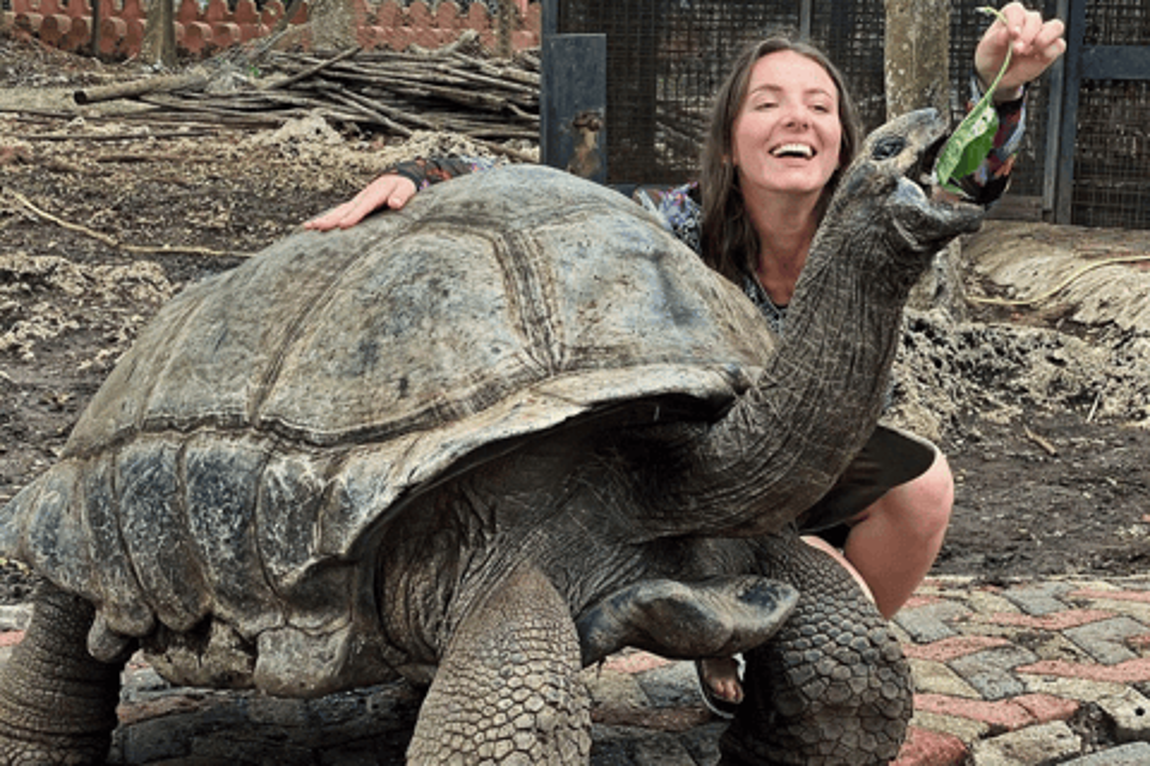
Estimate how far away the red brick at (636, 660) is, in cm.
421.5
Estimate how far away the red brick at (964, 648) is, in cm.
425.4
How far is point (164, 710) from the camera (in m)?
3.889
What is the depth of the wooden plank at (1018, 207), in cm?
1000.8
